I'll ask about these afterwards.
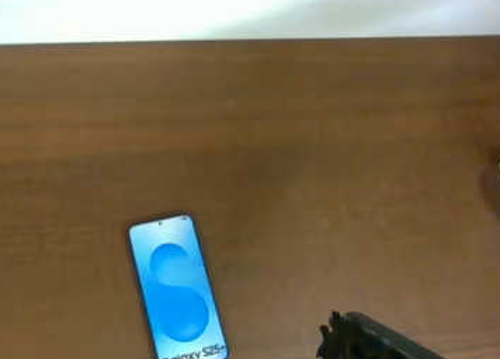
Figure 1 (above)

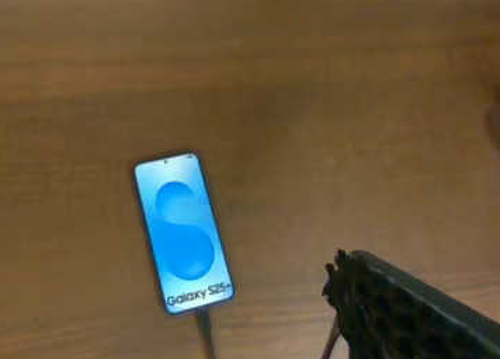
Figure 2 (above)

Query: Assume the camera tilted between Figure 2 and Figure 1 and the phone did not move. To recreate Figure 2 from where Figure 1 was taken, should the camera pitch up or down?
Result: down
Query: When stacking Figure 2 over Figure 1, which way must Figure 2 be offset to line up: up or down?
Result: down
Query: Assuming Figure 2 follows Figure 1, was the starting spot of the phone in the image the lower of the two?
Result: yes
